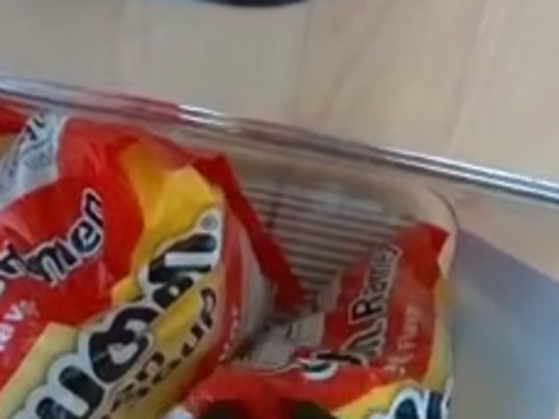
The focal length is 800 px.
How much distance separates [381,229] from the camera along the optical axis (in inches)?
8.96

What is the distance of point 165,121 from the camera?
0.218 meters

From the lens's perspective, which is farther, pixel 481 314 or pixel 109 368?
pixel 481 314

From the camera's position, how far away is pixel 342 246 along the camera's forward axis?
0.747 feet

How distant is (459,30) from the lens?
0.724 feet

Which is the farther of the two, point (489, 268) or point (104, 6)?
point (489, 268)

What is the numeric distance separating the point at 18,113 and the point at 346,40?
8.8 cm

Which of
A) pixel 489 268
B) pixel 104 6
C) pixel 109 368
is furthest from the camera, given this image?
pixel 489 268

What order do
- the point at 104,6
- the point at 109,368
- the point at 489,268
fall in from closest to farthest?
the point at 109,368, the point at 104,6, the point at 489,268

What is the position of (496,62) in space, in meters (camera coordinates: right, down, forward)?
(0.056, -0.038, 0.223)

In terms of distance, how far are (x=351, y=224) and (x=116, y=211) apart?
0.344 ft

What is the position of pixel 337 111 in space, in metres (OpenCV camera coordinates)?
(0.015, -0.026, 0.222)

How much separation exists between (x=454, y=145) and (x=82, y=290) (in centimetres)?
13.4

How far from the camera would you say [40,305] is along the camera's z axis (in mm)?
115

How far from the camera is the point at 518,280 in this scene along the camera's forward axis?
0.768 ft

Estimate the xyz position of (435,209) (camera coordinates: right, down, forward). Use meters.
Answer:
(0.042, 0.001, 0.228)

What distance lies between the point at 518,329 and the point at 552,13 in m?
0.087

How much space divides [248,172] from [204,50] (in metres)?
0.035

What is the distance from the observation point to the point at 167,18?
21.4 cm

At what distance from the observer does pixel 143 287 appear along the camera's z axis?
12.5cm

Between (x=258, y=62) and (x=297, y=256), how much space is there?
0.054 meters

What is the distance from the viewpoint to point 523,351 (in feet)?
0.782

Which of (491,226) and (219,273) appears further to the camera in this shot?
(491,226)
